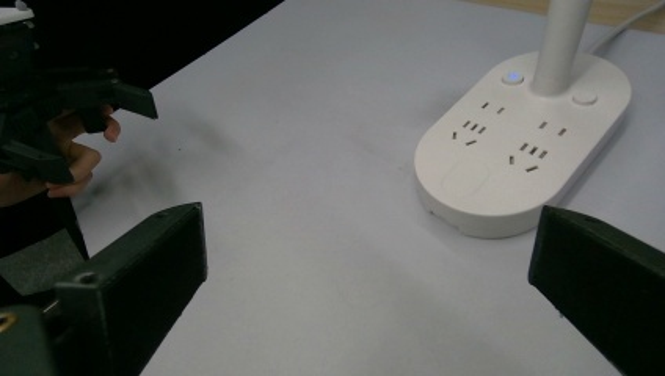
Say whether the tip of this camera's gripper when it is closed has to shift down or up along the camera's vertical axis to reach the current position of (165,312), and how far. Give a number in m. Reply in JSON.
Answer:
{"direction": "down", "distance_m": 0.018}

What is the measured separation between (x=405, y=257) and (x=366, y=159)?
10.2cm

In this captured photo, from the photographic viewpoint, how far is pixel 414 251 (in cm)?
23.9

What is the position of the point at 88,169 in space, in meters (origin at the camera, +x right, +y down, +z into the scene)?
(-0.241, -0.019, 0.335)

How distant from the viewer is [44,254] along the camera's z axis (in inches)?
47.55

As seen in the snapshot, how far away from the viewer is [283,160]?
1.096ft

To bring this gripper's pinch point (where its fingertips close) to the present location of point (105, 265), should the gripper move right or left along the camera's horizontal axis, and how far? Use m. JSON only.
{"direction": "left", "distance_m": 0.051}

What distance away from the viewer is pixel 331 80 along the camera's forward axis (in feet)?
1.280

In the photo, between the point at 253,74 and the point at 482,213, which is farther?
the point at 253,74

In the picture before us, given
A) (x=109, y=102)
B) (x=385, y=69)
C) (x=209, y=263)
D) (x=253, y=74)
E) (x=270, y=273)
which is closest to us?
(x=270, y=273)

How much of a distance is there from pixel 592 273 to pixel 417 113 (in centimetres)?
26.2

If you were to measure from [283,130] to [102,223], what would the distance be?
0.707ft

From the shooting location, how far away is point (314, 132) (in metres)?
0.345

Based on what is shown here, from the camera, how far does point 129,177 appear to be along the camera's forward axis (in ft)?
1.291

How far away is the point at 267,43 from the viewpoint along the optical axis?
1.614 feet

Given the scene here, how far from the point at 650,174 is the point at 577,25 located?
0.110 m

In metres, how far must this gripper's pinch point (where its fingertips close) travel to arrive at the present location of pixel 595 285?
0.063

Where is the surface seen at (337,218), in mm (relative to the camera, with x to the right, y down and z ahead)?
(6, 24, 275)

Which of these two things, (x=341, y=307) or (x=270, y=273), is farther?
(x=270, y=273)

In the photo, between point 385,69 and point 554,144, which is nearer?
point 554,144

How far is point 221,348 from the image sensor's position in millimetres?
238

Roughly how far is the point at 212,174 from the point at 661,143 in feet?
1.219

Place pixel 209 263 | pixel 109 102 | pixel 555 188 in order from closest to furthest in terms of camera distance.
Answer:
pixel 555 188
pixel 209 263
pixel 109 102

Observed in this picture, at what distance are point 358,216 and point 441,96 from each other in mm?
148

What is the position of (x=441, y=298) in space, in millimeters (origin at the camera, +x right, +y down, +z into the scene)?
(70, 69, 215)

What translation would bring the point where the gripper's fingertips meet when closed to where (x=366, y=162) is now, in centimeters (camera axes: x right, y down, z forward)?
(2.2, -3.2, 18.9)

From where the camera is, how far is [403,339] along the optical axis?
207 mm
